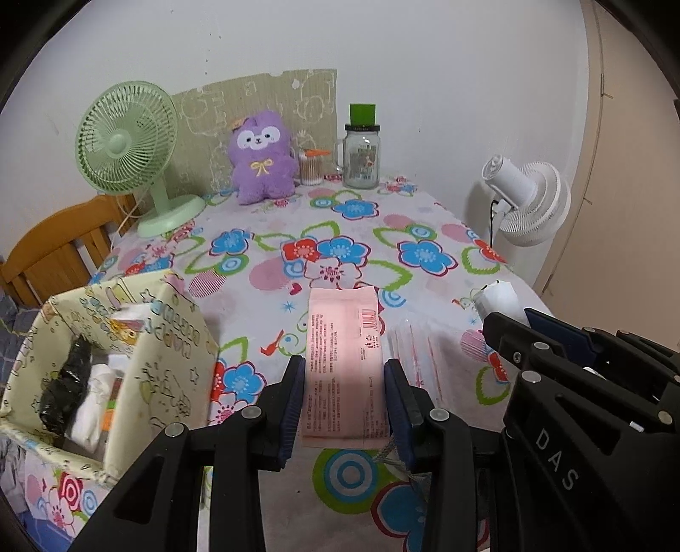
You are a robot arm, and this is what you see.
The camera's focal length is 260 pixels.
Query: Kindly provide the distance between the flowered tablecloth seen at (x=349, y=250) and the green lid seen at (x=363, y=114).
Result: Approximately 30.5 centimeters.
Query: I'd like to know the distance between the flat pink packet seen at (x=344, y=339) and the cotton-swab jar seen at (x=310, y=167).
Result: They're about 49.8 centimeters apart.
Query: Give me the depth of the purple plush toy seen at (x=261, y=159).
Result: Roughly 44.6 centimeters.
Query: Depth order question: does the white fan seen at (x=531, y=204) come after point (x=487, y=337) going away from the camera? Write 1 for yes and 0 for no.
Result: 1
